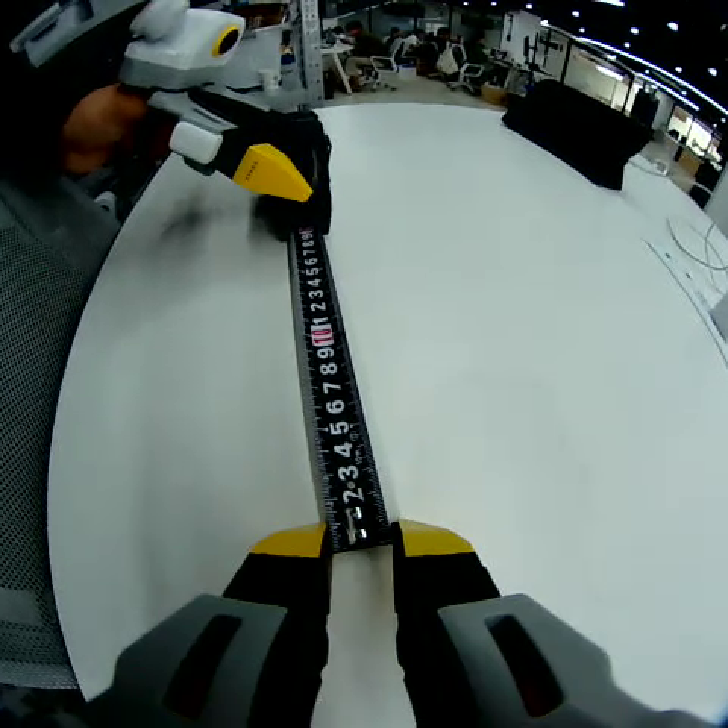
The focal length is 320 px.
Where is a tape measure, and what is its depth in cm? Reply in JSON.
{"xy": [351, 499], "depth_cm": 11.6}
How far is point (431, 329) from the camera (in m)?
0.173
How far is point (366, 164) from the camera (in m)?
0.280
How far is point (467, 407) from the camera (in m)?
0.150
